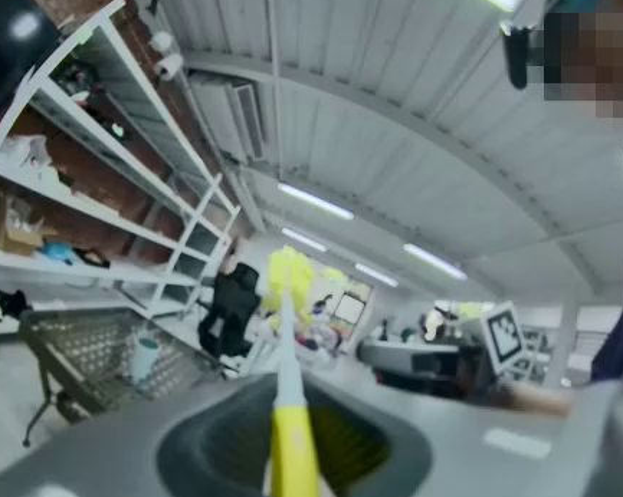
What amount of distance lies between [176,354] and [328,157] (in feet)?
8.90

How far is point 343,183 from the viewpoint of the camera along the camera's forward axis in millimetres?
3157

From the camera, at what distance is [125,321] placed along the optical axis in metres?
0.75

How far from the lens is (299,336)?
1668 mm

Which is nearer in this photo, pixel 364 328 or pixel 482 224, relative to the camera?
pixel 482 224

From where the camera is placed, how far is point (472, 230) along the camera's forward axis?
267.4 cm

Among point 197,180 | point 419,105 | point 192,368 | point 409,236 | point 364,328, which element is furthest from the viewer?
point 364,328

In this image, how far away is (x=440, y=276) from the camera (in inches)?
179.53

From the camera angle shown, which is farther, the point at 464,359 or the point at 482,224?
the point at 482,224

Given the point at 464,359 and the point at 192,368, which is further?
the point at 192,368

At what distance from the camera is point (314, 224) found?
5231 millimetres

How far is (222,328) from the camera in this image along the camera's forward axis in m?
1.62

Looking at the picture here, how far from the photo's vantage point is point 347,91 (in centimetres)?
161.4

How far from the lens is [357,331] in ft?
20.34

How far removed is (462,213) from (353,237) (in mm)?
2647

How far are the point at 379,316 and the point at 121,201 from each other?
6603 mm

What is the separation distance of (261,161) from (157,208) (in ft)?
6.09

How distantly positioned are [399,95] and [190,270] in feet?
10.93

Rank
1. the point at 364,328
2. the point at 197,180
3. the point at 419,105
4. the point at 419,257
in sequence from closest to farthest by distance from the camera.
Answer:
1. the point at 419,105
2. the point at 197,180
3. the point at 419,257
4. the point at 364,328

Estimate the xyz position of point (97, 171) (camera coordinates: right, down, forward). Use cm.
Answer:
(-183.8, -72.4, 132.1)

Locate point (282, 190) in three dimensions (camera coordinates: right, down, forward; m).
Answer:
(-0.563, -1.177, 4.258)

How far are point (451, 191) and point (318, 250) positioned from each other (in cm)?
463.5

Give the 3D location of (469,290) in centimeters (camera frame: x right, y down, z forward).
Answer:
(364.7, 90.8, 441.3)
